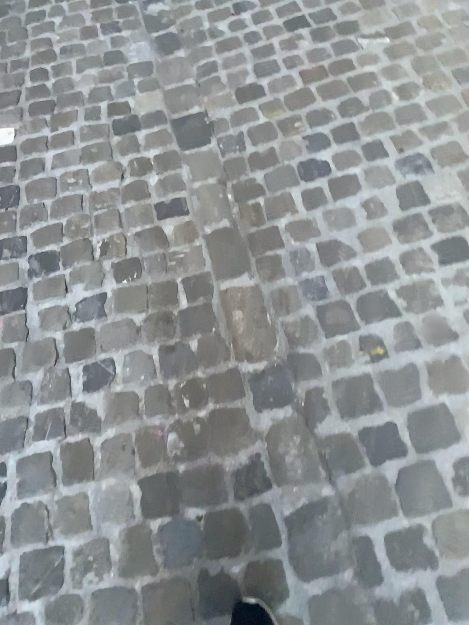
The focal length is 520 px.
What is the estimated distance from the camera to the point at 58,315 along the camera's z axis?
56.3 inches

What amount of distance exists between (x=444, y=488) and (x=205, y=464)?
515mm

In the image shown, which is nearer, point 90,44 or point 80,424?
point 80,424

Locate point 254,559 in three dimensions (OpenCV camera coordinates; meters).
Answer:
(0.04, 0.52, 1.06)

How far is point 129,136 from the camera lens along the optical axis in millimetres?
1792

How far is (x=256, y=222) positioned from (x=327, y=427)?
642 mm

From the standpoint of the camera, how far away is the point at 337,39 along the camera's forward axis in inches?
74.6

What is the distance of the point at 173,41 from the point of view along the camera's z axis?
6.77 ft

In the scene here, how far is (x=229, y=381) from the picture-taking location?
128cm

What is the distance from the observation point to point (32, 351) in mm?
1376

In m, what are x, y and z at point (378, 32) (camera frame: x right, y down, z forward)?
(0.53, -1.00, 1.87)

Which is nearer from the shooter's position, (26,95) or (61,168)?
(61,168)

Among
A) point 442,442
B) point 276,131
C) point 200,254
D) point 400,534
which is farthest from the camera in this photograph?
point 276,131

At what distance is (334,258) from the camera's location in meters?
1.41

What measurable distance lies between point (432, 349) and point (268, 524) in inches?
22.0

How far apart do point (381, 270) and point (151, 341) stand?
63 cm

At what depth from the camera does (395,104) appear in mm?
1667

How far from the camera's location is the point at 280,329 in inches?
52.5

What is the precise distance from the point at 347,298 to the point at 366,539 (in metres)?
0.58

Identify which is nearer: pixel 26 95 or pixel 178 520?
pixel 178 520

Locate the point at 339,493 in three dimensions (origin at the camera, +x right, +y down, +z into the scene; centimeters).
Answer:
(23, 40, 111)

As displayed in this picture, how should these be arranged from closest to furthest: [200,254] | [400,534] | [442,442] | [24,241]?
[400,534] < [442,442] < [200,254] < [24,241]

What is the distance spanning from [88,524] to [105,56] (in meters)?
1.76
